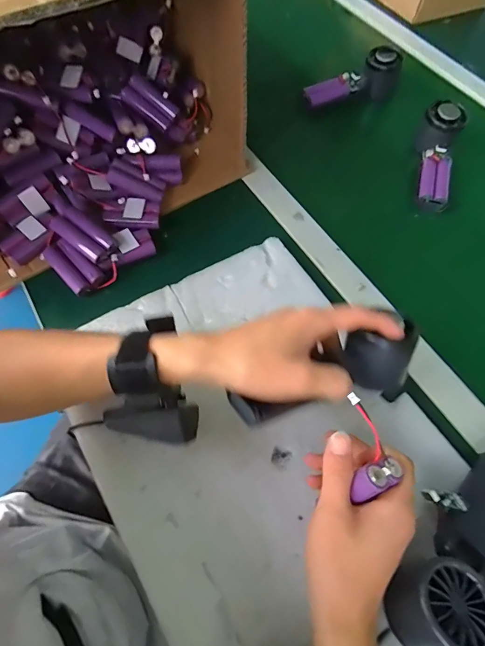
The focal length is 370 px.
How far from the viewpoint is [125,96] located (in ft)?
1.459

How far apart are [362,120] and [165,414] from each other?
595 millimetres

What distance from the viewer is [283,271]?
42.4 cm

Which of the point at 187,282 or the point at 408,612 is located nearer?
the point at 408,612

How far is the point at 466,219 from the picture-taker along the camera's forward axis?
0.608 m

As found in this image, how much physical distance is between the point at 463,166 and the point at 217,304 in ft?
1.611

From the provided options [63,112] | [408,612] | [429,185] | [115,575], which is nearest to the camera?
[408,612]

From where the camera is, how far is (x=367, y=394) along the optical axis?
14.07 inches

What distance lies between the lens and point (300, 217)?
47.5 cm

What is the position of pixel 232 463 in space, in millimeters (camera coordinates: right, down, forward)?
(-9, 125, 331)

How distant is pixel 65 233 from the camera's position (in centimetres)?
41.3

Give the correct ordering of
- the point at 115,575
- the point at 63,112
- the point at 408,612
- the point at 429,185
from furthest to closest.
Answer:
the point at 429,185
the point at 63,112
the point at 115,575
the point at 408,612

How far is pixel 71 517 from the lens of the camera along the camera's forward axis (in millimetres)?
432

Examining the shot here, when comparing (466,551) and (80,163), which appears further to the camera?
(80,163)

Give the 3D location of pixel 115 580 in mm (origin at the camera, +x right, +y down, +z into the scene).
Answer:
(-127, 257, 370)

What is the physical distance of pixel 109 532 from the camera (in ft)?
1.372

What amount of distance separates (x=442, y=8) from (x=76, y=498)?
1066mm

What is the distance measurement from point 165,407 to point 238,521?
0.119 meters

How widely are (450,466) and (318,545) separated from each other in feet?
0.526

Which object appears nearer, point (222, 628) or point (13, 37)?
point (222, 628)

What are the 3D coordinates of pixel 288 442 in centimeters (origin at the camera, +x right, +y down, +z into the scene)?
(4.3, 11.1, 34.3)

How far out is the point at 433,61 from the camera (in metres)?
0.671

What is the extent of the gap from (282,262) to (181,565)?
309 millimetres
